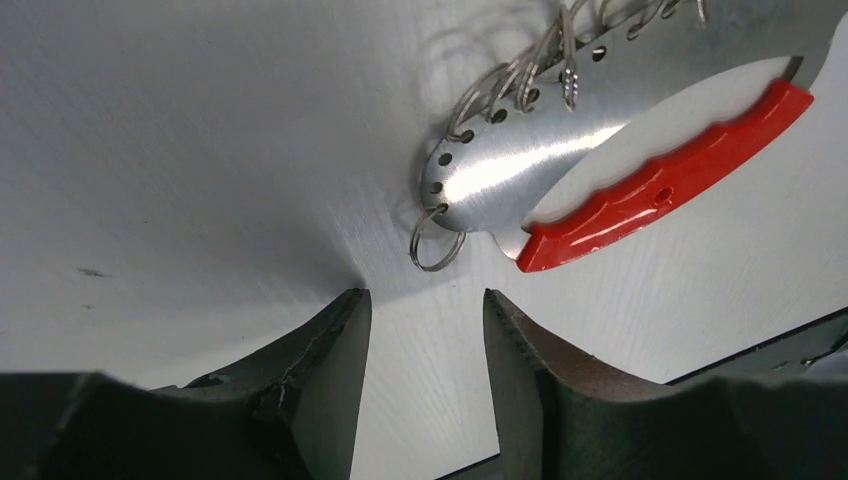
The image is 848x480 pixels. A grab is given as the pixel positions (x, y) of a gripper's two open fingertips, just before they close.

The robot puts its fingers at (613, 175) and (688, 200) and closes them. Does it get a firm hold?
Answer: No

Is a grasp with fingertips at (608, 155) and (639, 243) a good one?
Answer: Yes

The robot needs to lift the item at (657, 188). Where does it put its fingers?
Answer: [[648, 144], [658, 225]]

